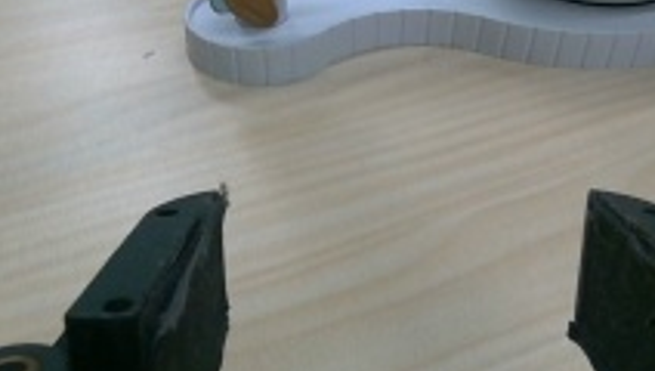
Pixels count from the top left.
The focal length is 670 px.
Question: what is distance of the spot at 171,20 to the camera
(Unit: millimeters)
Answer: 279 millimeters

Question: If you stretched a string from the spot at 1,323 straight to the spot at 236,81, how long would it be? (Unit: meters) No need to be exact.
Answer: 0.12 meters

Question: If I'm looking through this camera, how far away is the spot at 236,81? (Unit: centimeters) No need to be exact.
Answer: 24 centimeters

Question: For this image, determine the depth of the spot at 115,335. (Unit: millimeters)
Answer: 68 millimeters

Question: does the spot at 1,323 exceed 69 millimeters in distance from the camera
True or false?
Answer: true

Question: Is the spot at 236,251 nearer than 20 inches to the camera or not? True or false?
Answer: true

